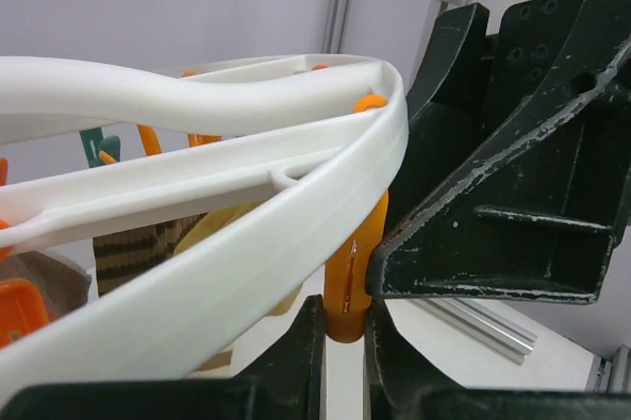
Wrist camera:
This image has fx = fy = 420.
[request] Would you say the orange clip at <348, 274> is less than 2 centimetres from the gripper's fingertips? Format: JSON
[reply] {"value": false}
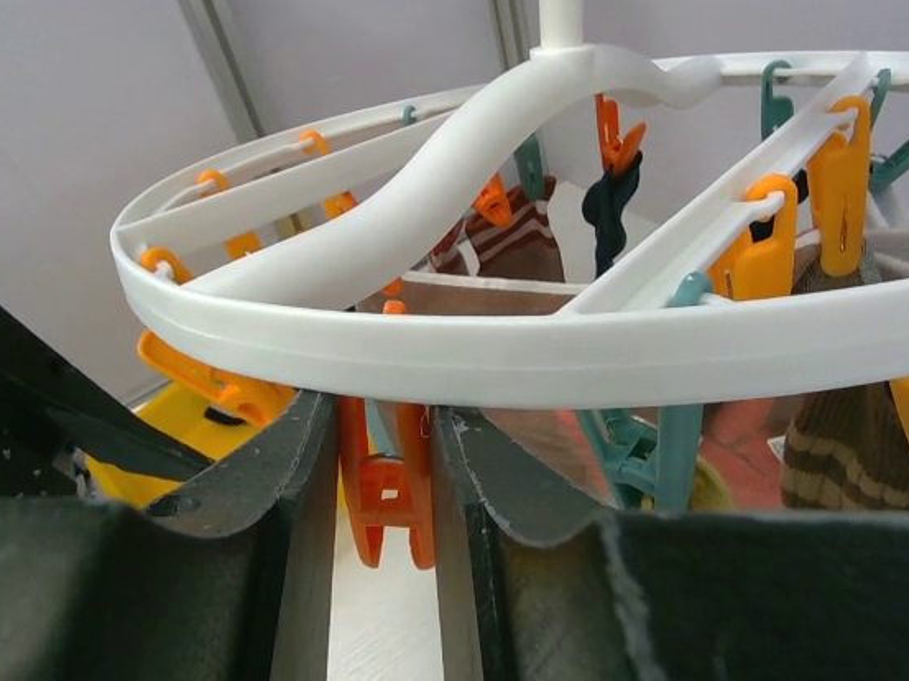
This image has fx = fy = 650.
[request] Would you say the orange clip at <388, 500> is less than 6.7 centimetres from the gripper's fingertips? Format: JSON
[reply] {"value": true}
